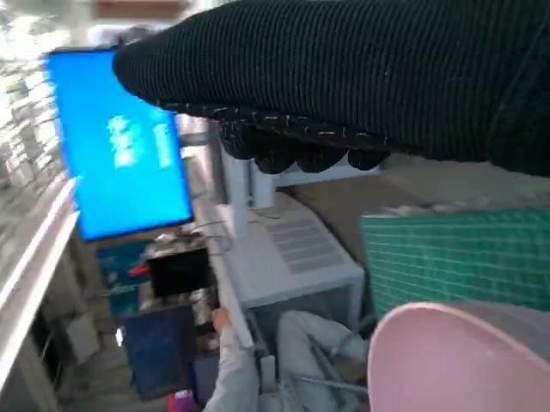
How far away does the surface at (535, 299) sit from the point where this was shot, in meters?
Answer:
0.257 m
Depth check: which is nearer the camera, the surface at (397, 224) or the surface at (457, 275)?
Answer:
the surface at (457, 275)
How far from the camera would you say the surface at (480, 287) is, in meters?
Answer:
0.303 m
